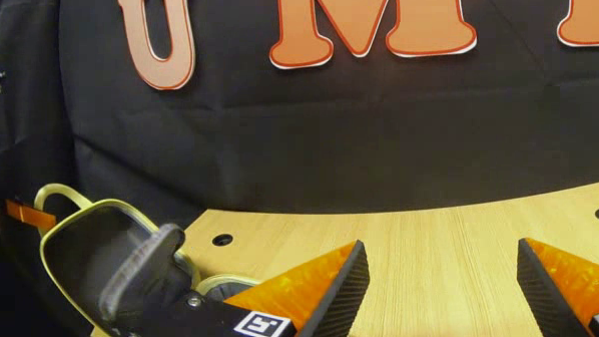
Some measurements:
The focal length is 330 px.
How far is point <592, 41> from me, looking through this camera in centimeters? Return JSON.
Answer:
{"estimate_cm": 34.6}
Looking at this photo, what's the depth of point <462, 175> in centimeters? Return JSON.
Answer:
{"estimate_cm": 59.1}
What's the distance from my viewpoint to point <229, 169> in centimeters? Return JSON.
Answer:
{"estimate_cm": 76.2}
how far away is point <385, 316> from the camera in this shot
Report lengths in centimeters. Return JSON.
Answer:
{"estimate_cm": 44.5}
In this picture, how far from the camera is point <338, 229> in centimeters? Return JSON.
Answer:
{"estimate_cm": 70.9}
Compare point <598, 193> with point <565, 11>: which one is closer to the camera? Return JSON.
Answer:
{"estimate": "point <565, 11>"}
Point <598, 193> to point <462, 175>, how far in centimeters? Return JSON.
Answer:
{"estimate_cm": 33.4}
